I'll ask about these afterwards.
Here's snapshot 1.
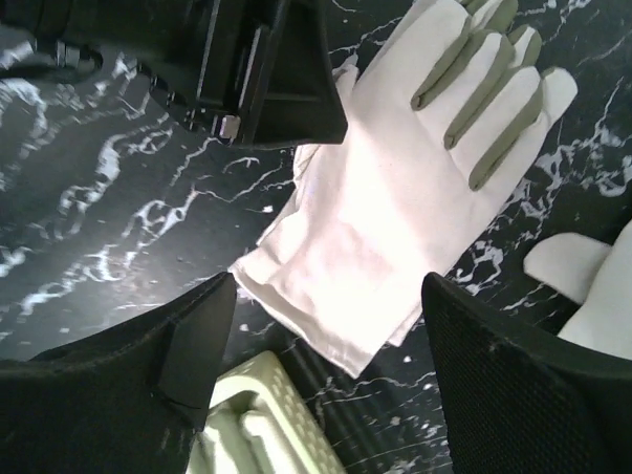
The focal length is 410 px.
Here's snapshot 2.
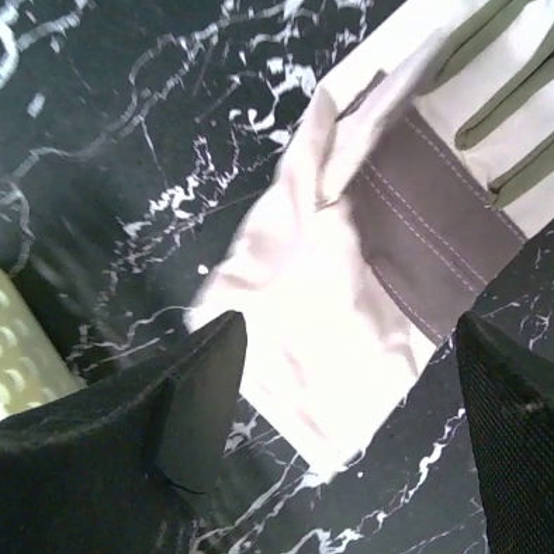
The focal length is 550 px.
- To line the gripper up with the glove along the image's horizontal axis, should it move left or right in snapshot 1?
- Right
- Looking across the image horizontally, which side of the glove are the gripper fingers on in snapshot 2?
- Left
